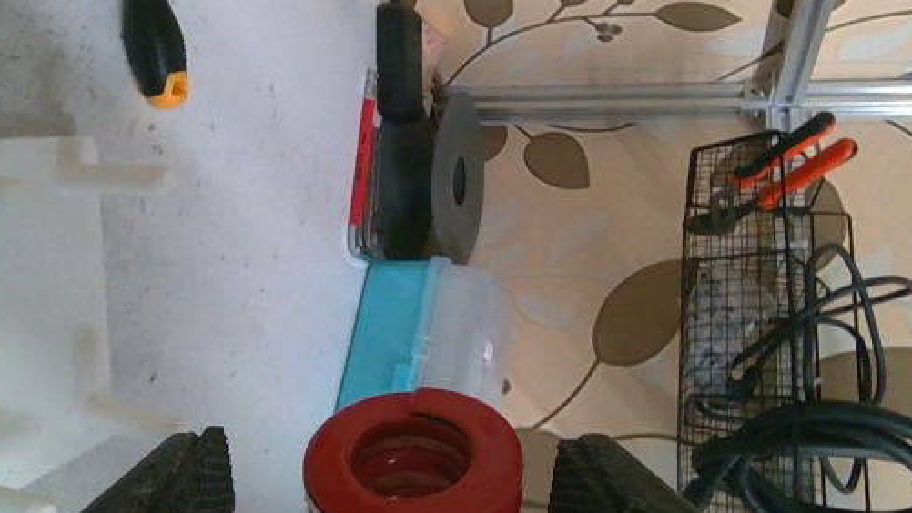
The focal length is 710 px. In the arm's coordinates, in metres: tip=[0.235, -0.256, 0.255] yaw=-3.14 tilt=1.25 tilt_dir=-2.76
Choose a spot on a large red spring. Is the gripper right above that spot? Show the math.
Large red spring: pixel (410, 472)
Spot straight below the gripper: (379, 471)
Offset right in the image ≈ 0.016 m
Offset up in the image ≈ -0.007 m
Image right, in the arm's axes = (cos(yaw), sin(yaw)) = (cos(-3.14), sin(-3.14)) = (-1.000, -0.002)
Image up, in the arm's axes = (-sin(yaw), cos(yaw)) = (0.002, -1.000)
Move = offset right × image right + offset up × image up = 0.016 × (-1.000, -0.002) + (-0.007) × (0.002, -1.000) = (-0.016, 0.007) m
New position = tip + move = (0.235, -0.256) + (-0.016, 0.007) = (0.219, -0.249) m
Distance to move = √((-0.016)² + 0.007²) = 0.017 m
Lined up (within 0.02 m)? 0.017 < 0.02, so yes
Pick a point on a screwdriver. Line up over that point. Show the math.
Screwdriver: pixel (152, 33)
Spot straight below the gripper: (379, 471)
Offset right in the image ≈ 0.236 m (measured in the arm's xy plane; from this camera angle, the point appears left of the landing spot)
Offset up in the image ≈ 0.114 m
Image right, in the arm's axes = (cos(yaw), sin(yaw)) = (cos(-3.14), sin(-3.14)) = (-1.000, -0.002)
Image up, in the arm's axes = (-sin(yaw), cos(yaw)) = (0.002, -1.000)
Move = offset right × image right + offset up × image up = 0.236 × (-1.000, -0.002) + 0.114 × (0.002, -1.000) = (-0.236, -0.114) m
New position = tip + move = (0.235, -0.256) + (-0.236, -0.114) = (-0.001, -0.370) m
Distance to move = √((-0.236)² + (-0.114)²) = 0.262 m
Lined up before the move (within 0.02 m)? 0.262 ≥ 0.02, so no
